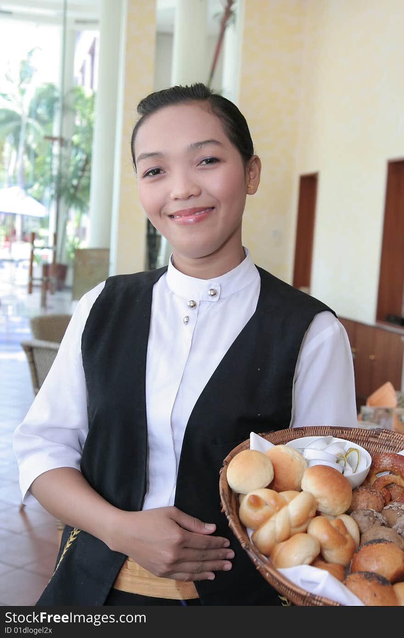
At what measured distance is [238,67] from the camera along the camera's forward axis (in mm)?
8125

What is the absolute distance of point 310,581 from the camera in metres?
0.76

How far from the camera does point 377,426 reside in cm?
260

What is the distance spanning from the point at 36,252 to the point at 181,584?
7377mm

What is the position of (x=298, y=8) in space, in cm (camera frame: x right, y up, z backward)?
(117, 379, -832)

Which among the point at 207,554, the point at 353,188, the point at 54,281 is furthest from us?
the point at 54,281

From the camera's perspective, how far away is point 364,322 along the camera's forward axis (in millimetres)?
6281

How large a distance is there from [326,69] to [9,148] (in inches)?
146

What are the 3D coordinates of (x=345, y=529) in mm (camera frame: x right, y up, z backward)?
(184, -270, -874)

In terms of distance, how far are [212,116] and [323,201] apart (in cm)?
660

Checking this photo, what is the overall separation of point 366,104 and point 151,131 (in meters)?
5.96

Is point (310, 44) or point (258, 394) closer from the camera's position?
point (258, 394)

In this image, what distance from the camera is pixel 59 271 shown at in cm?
814

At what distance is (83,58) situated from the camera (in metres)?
7.96

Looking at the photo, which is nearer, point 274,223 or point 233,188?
point 233,188

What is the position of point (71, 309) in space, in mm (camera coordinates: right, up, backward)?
(-1533, 116, -8031)

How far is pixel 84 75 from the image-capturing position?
794 centimetres

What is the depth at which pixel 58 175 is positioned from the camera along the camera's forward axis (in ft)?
26.4

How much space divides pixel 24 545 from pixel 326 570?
2.74 meters

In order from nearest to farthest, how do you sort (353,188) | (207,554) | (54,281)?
(207,554) → (353,188) → (54,281)

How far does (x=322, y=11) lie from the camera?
25.7ft

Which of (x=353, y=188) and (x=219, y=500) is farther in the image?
(x=353, y=188)

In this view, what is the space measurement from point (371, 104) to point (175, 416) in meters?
6.02
